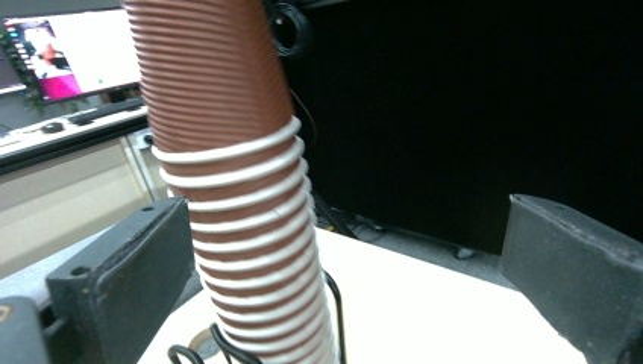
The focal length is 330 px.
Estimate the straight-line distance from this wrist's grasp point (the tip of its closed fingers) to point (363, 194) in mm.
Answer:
1284

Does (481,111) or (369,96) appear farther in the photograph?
(369,96)

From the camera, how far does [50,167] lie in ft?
3.929

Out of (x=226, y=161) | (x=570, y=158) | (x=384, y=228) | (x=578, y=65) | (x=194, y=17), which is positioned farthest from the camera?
(x=384, y=228)

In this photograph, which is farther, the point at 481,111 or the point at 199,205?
the point at 481,111

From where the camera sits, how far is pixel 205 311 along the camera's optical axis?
43.7cm

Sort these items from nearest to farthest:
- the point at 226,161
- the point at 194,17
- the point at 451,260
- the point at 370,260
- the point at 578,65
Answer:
the point at 194,17, the point at 226,161, the point at 370,260, the point at 578,65, the point at 451,260

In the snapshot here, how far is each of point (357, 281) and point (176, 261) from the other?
0.385 m

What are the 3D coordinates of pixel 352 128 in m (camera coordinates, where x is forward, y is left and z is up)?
(1.259, -0.119, 0.208)

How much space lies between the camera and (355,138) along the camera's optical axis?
1.274m

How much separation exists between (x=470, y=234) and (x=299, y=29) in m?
0.935

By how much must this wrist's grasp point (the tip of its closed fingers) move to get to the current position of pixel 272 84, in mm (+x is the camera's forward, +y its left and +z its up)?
(64, 36, 61)

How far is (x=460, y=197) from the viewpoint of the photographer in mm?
1119

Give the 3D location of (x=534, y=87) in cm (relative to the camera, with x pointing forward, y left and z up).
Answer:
(83.4, -54.4, 24.4)

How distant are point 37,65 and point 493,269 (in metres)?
2.005

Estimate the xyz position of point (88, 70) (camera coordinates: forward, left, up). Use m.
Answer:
(1.472, 1.050, 0.506)

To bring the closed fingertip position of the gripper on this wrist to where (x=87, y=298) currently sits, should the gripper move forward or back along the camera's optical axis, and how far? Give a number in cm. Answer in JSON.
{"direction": "back", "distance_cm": 6.0}

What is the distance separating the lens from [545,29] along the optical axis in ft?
2.532

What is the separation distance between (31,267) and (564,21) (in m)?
1.847

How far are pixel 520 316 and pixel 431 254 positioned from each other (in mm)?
1057

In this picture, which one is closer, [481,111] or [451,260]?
[481,111]

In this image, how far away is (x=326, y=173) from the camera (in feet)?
4.786

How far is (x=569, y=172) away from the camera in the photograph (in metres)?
0.871

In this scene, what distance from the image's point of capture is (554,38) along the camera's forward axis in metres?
0.769

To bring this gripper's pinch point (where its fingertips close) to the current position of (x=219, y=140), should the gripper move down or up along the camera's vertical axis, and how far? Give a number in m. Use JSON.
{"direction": "up", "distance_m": 0.029}

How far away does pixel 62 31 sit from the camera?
138.9 cm

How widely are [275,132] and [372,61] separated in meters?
0.994
